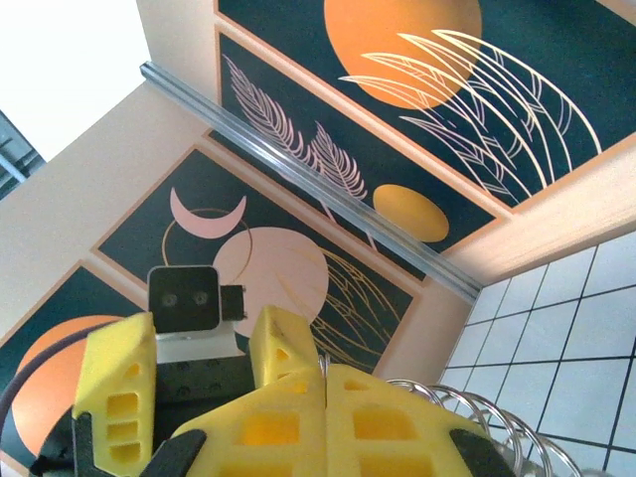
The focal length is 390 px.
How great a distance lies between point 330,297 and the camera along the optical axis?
858 mm

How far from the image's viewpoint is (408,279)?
2.965 feet

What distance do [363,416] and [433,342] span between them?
847 mm

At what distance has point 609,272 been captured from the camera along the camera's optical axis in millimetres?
525

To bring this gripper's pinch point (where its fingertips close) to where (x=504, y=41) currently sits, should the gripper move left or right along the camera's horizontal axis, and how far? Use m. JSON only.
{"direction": "right", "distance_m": 0.218}

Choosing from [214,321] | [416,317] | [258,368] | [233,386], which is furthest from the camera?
[416,317]

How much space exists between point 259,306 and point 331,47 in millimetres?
507

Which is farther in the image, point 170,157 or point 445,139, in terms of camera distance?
point 170,157

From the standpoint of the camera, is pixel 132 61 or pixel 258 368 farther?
pixel 132 61

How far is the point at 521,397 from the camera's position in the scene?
0.536 m

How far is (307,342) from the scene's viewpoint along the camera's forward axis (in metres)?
0.167

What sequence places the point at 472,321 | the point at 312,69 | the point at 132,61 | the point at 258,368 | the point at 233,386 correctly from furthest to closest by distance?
the point at 132,61 → the point at 472,321 → the point at 312,69 → the point at 233,386 → the point at 258,368

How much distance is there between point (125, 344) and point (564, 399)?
51.1 cm

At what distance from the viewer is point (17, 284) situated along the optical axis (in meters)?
0.739

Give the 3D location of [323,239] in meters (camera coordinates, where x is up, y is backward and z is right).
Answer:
(0.006, -0.898, 0.013)

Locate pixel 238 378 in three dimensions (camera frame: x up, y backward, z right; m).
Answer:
(-0.073, -0.212, -0.043)

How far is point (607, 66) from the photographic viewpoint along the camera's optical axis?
0.421m

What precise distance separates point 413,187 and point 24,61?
4.847 ft

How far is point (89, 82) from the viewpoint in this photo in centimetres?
121.9

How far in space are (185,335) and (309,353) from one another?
10.3 cm

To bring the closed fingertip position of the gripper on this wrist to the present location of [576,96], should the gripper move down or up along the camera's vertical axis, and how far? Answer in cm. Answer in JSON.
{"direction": "up", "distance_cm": 20.8}

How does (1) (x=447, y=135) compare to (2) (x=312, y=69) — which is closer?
(1) (x=447, y=135)

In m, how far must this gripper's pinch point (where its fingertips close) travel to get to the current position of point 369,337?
0.776

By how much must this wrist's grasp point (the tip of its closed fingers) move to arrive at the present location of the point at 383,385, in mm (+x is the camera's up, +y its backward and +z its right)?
(6, 14, 11)

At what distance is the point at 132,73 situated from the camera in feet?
3.341

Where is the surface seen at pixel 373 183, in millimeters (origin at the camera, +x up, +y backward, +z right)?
(125, -827, 117)

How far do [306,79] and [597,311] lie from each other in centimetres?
56.9
